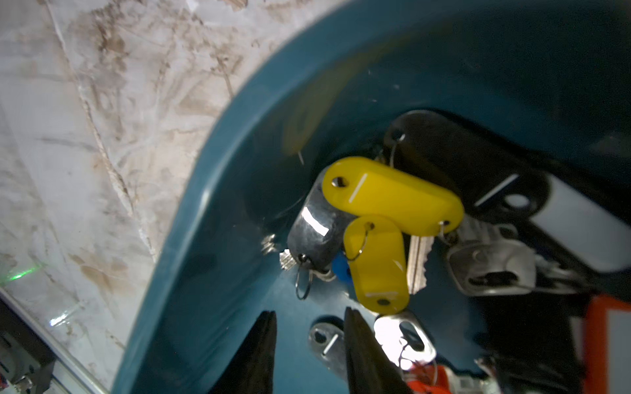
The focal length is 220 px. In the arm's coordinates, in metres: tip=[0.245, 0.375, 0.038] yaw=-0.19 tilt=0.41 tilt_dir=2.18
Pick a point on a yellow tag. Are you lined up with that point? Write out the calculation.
Yellow tag: pixel (364, 187)
Going straight down, the gripper lands at: (321, 299)
Error right in the picture: about 0.020 m
Error up in the picture: about 0.056 m
Picture right, in the arm's axes = (cos(yaw), sin(yaw)) = (cos(-0.19), sin(-0.19)) = (0.982, -0.189)
Picture up, in the arm's axes = (-sin(yaw), cos(yaw)) = (0.189, 0.982)
Move = error right * picture right + error up * picture up = 0.020 * (0.982, -0.189) + 0.056 * (0.189, 0.982) = (0.030, 0.051) m
New position = tip + move = (0.245, 0.375) + (0.030, 0.051) = (0.275, 0.426) m
Distance to move = sqrt(0.030^2 + 0.051^2) = 0.059 m
Lined up (within 0.02 m)? 0.059 >= 0.02, so no
